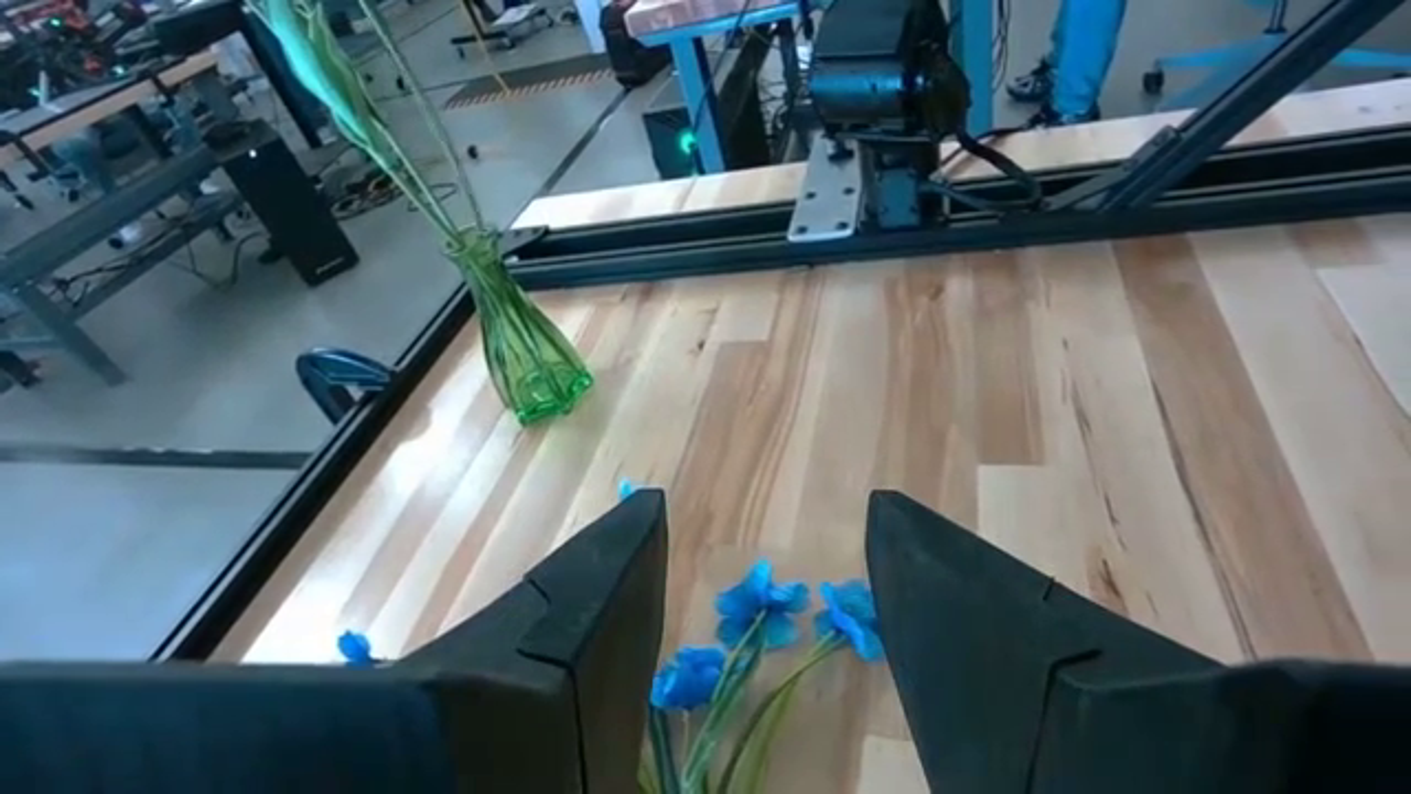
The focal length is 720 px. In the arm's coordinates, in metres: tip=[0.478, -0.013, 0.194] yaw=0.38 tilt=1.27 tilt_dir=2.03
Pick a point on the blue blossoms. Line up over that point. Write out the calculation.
Blue blossoms: at (759, 618)
Going straight down, the gripper lands: below the picture
Gap right in the picture ~ -0.037 m
Gap up in the picture ~ 0.115 m
Picture right, in the arm's axes = (cos(yaw), sin(yaw)) = (cos(0.38), sin(0.38)) = (0.929, 0.371)
Picture up, in the arm's axes = (-sin(yaw), cos(yaw)) = (-0.371, 0.929)
Move = gap right * picture right + gap up * picture up = -0.037 * (0.929, 0.371) + 0.115 * (-0.371, 0.929) = (-0.077, 0.093) m
Target = tip + move = (0.478, -0.013) + (-0.077, 0.093) = (0.401, 0.080) m
Length of the move = sqrt((-0.077)**2 + 0.093**2) = 0.121 m
Already lined up (within 0.02 m)? 0.121 >= 0.02, so no
